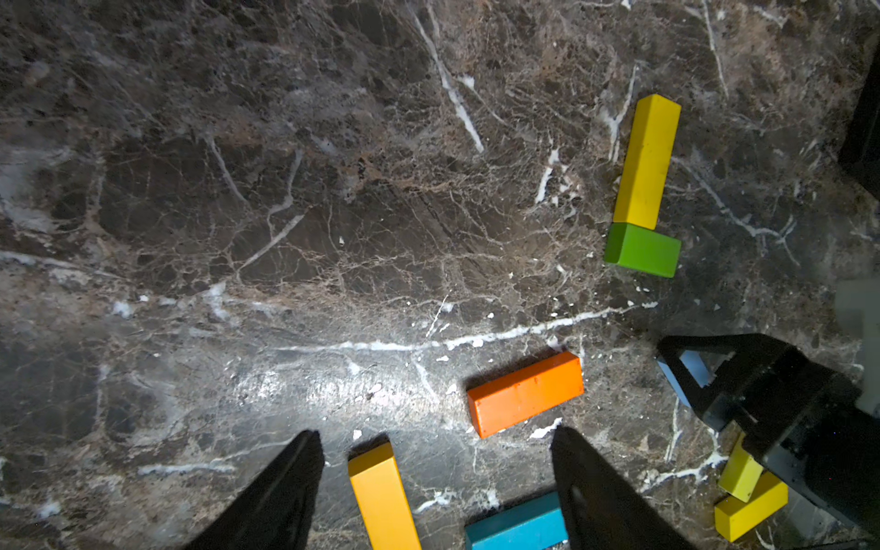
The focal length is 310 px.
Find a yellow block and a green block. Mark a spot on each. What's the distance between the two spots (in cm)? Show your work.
Yellow block: pixel (646, 162), depth ≈ 23.1 cm
Green block: pixel (643, 250), depth ≈ 23.8 cm
Difference across the image ≈ 6.2 cm
Depth difference = 23.8 - 23.1 = 0.7 cm
Straight-line distance = sqrt(difference across the image^2 + depth difference^2) = sqrt(6.2^2 + 0.7^2) = 6.2 cm
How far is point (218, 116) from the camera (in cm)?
16.4
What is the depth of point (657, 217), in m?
0.258
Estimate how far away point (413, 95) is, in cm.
19.1
